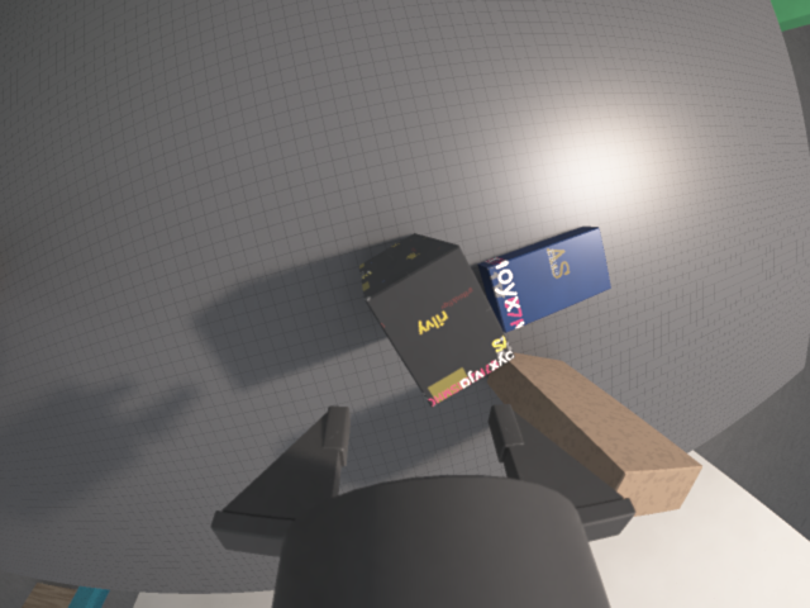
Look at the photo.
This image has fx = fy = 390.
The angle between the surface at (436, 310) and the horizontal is 0 degrees.
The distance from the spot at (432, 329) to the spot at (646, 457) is 11.8 cm.
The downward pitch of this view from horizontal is 75 degrees.
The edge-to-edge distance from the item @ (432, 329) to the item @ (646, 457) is 5.1 cm.
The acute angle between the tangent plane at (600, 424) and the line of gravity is 0 degrees.
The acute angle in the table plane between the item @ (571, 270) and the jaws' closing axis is 20 degrees.
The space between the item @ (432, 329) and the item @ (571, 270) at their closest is 2.5 cm.
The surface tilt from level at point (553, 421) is 90 degrees.
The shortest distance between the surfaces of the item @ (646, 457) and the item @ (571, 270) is 1.9 cm.
